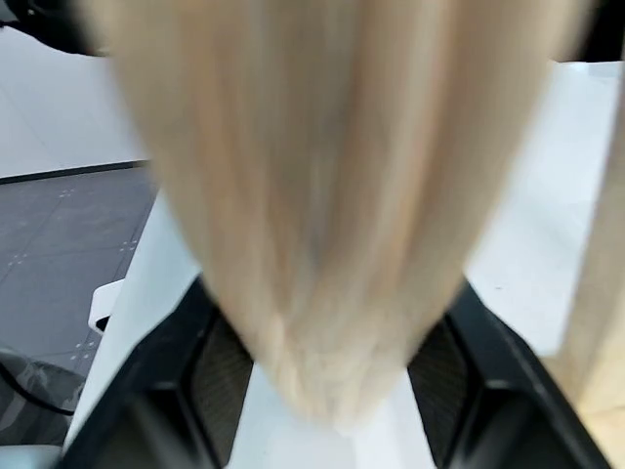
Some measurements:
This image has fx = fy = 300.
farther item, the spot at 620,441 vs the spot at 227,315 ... spot at 620,441
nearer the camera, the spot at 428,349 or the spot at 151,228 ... spot at 428,349
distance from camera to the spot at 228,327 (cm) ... 6
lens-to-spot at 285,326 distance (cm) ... 7
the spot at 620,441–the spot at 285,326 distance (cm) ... 17
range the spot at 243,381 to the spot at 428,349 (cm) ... 4
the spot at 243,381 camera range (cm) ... 7
